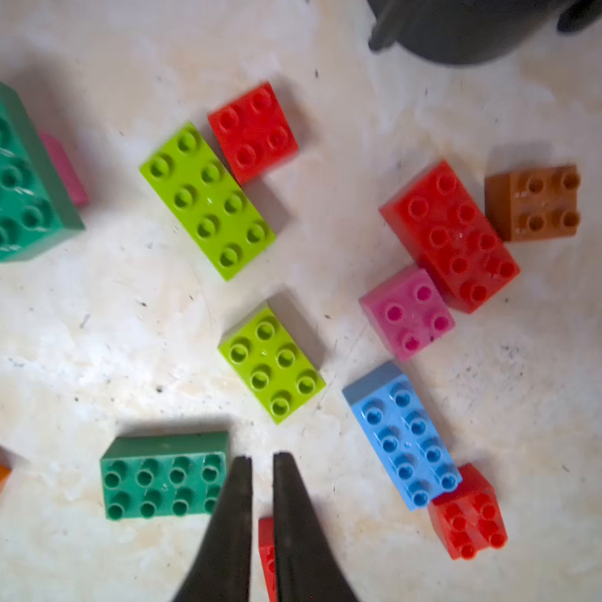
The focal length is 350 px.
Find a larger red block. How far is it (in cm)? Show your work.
Position in the image: (438, 222)
Edges: (411, 185), (493, 295)
Span in the image = √((493 − 411)² + (295 − 185)²) = 137 px
True span ≈ 6.4 cm
Distance = focal length × true span ÷ span in the image = 350 × 6.4 ÷ 137 = 16.4 cm
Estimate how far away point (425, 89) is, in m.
0.176
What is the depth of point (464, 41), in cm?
15.4
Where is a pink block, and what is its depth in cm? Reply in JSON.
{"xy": [407, 312], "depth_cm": 16.8}
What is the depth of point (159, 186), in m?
0.159
